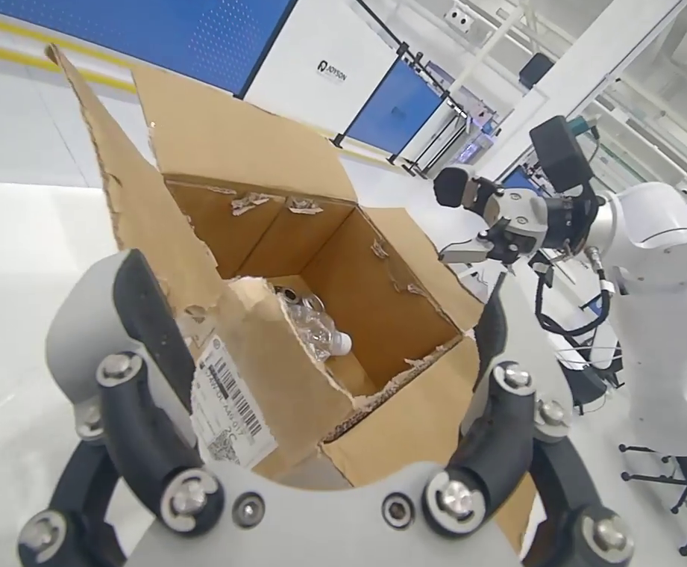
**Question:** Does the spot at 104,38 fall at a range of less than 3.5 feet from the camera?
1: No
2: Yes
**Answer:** 1: No

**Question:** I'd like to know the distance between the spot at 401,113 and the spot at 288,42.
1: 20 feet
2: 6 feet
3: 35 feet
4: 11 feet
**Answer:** 2: 6 feet

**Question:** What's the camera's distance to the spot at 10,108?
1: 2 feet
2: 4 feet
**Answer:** 2: 4 feet

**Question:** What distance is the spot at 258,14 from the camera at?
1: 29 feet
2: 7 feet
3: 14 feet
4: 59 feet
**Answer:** 2: 7 feet

